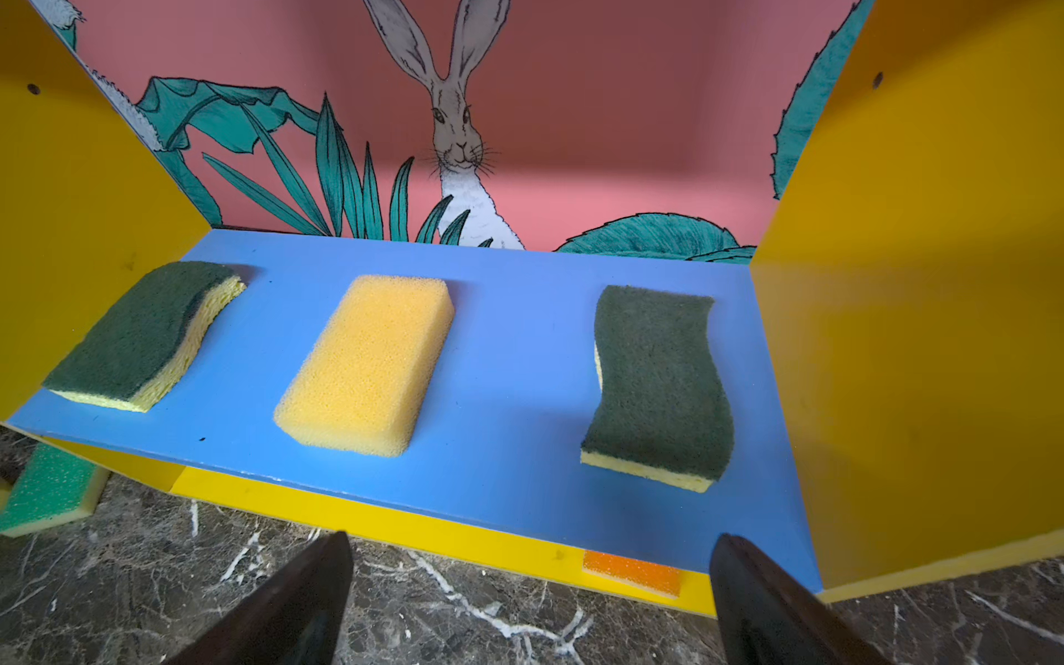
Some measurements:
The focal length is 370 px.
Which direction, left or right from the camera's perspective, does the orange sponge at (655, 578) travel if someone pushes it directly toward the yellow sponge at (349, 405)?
Left.
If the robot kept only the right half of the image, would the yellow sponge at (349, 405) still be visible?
No.
